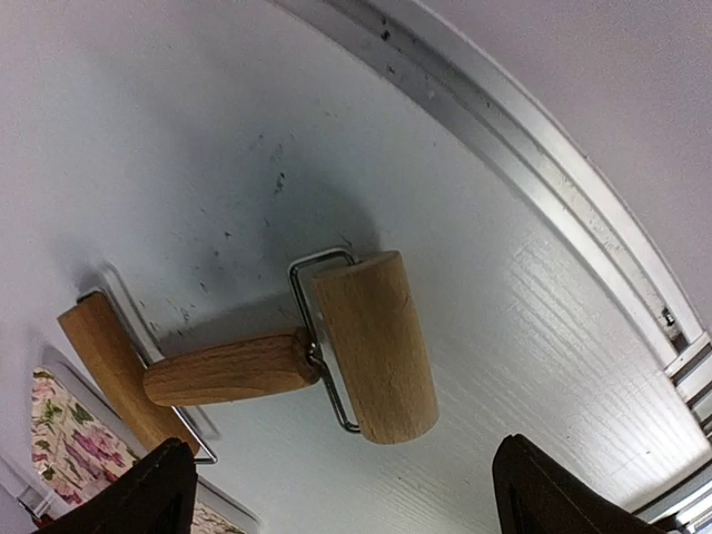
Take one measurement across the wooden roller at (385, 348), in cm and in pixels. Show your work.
True size ~ 2.8 cm
Opposite edges: (339, 363), (422, 338)
Size in pixels = sqrt((422 - 339)**2 + (363 - 338)**2) = 87 px
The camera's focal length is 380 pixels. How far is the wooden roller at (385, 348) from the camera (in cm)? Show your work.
Distance from the camera = focal length * true size / size in pixels = 380 * 2.8 / 87 = 12.2 cm
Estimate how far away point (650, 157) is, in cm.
10.1
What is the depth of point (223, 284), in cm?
15.7
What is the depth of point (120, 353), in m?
0.163
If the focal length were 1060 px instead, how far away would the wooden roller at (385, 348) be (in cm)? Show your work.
Distance from the camera = focal length * true size / size in pixels = 1060 * 2.8 / 87 = 34.1 cm
